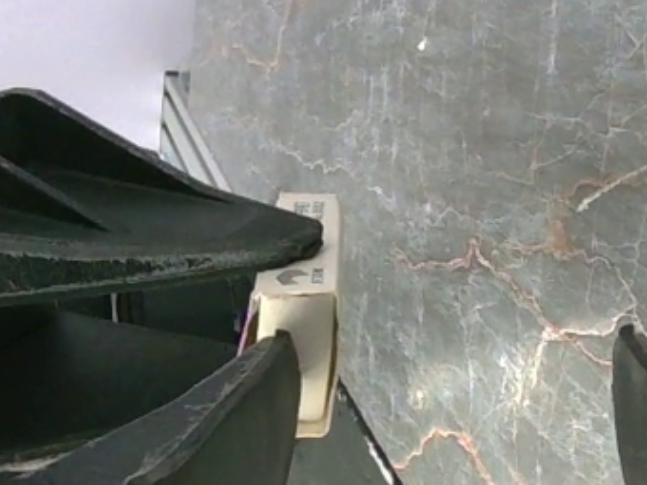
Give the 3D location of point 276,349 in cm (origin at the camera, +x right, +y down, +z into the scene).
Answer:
(-0.7, 1.7, 13.7)

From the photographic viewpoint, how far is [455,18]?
27.5cm

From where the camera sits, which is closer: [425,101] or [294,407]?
[294,407]

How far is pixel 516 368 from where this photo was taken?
24.5 centimetres

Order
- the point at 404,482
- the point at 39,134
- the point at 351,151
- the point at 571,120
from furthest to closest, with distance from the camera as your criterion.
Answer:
1. the point at 351,151
2. the point at 404,482
3. the point at 571,120
4. the point at 39,134

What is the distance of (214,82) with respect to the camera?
0.59 m

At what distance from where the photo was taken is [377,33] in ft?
1.09

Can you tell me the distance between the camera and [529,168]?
0.773 ft

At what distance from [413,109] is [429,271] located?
6.0 centimetres

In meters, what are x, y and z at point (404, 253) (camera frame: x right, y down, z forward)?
(0.032, 0.004, 0.316)

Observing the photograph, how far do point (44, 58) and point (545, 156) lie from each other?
1.848ft

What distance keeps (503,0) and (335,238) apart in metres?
0.12

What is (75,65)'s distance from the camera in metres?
0.71

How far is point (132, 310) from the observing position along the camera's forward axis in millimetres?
218

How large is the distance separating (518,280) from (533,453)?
5.2 centimetres

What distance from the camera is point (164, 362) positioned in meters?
0.19

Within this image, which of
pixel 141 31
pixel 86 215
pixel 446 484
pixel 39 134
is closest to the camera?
pixel 86 215

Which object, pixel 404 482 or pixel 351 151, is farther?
pixel 351 151

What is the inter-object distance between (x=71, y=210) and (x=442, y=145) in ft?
0.49

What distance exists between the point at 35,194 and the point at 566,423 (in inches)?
5.74

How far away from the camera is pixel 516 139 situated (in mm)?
242

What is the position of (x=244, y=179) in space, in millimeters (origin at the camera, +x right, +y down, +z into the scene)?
(-46, -38, 523)

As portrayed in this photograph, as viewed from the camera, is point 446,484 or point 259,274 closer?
point 259,274
